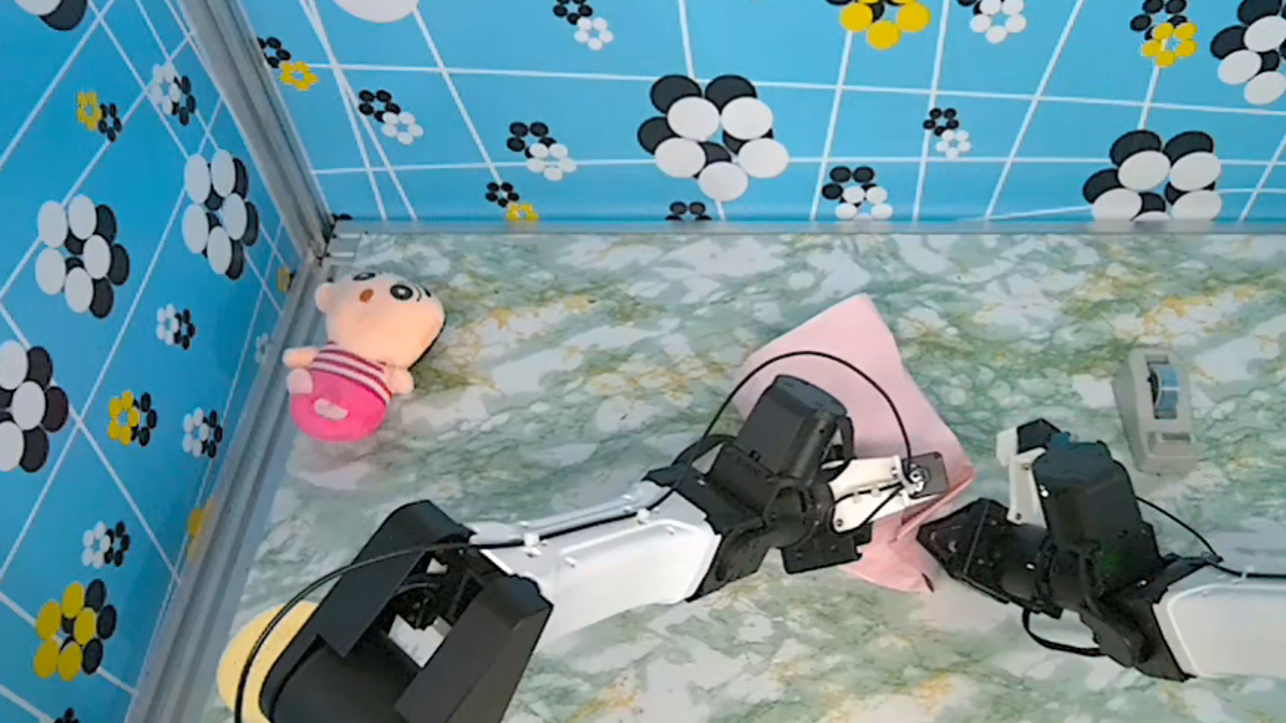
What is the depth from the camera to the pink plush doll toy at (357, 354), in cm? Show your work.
Real size ≈ 17.6 cm
Edge pixels: (312, 435), (402, 272)
Size in pixels = √((402 − 312)² + (435 − 272)²) = 186 px
Focal length ≈ 1090 px
Depth = focal length × real size ÷ size in pixels = 1090 × 17.6 ÷ 186 = 103.1 cm
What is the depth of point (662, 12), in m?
1.062
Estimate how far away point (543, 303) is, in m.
1.164
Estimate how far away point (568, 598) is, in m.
0.543
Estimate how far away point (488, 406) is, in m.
1.080
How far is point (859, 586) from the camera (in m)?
0.951
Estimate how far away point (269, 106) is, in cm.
112.0
